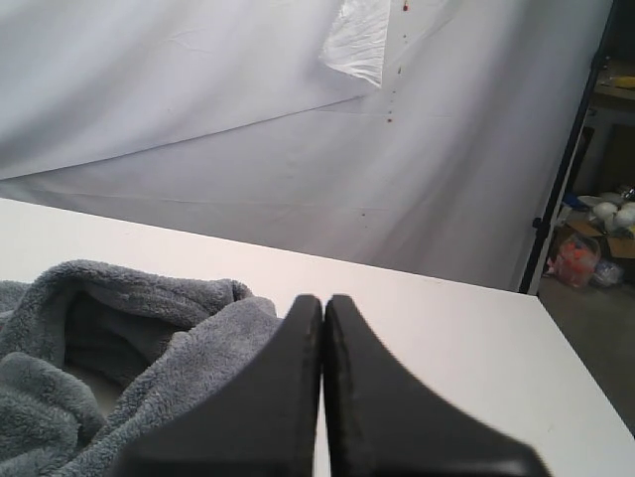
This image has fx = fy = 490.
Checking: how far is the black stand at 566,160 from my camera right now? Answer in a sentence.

The black stand at 566,160 sits 46.4 in from the camera.

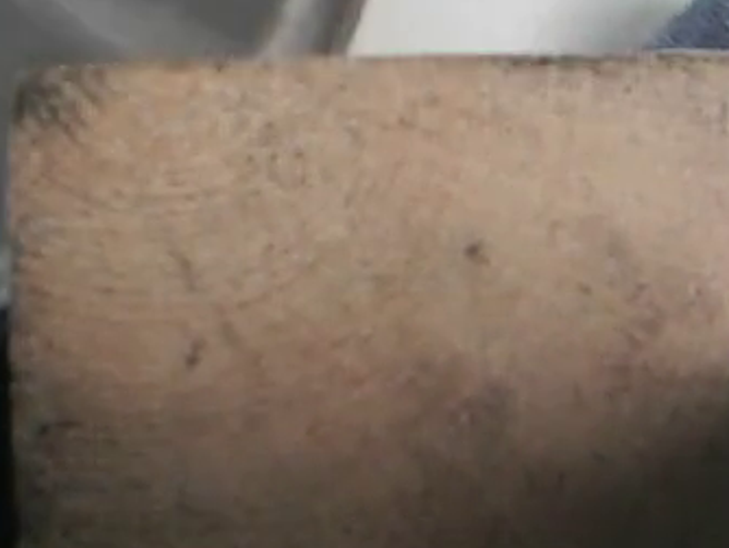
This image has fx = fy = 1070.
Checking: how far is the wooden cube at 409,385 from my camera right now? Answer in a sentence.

The wooden cube at 409,385 sits 4.2 in from the camera.

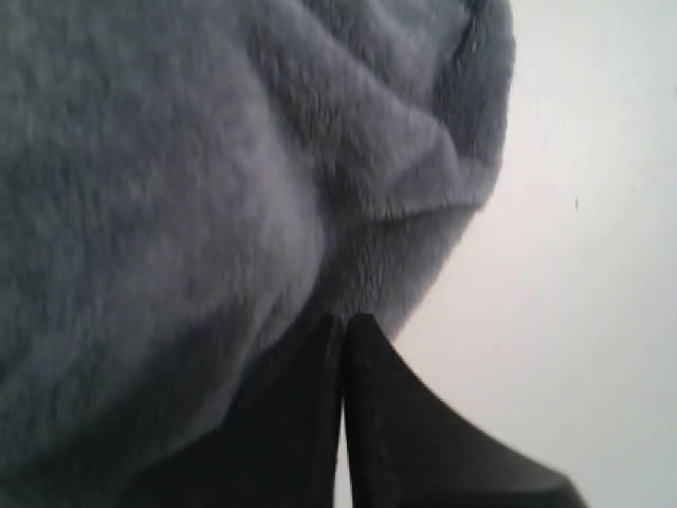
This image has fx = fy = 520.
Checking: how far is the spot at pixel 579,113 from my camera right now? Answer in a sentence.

The spot at pixel 579,113 sits 9.6 in from the camera.

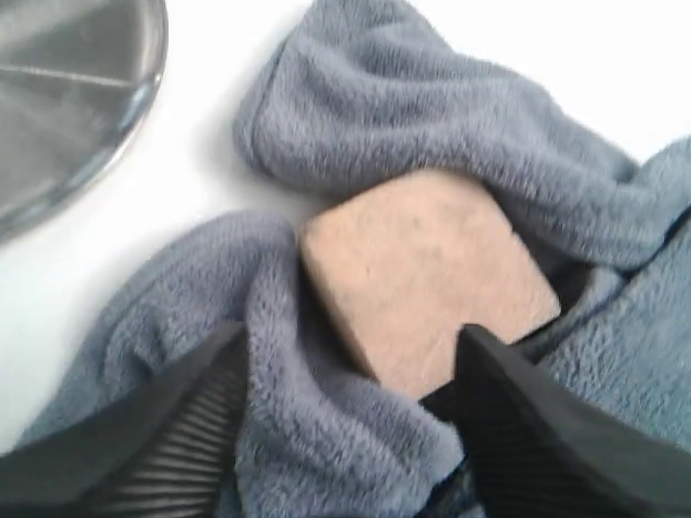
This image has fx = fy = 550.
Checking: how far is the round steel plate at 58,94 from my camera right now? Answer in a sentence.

The round steel plate at 58,94 sits 11.9 in from the camera.

